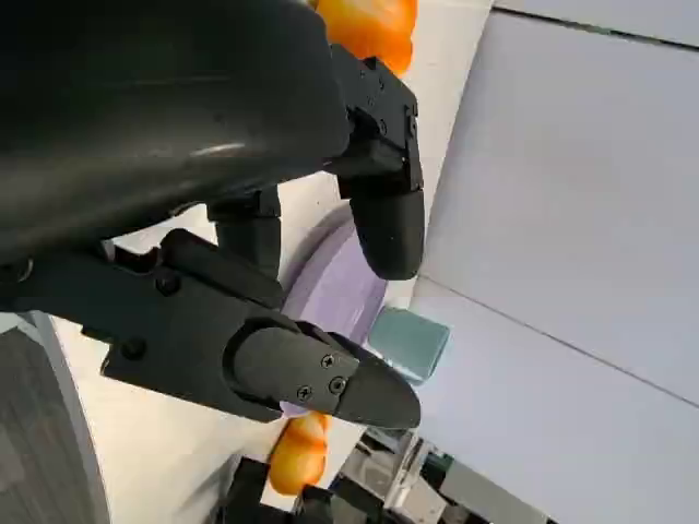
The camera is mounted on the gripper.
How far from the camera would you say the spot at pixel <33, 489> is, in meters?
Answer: Close to 1.170 m.
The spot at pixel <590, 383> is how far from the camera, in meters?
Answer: 0.657 m from the camera.
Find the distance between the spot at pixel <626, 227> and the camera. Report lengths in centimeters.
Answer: Around 54.9 cm.
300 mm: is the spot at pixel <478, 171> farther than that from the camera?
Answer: Yes.
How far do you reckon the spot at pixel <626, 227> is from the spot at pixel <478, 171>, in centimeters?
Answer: Straight line: 20.9 cm.
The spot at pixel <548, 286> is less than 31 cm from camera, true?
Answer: No.
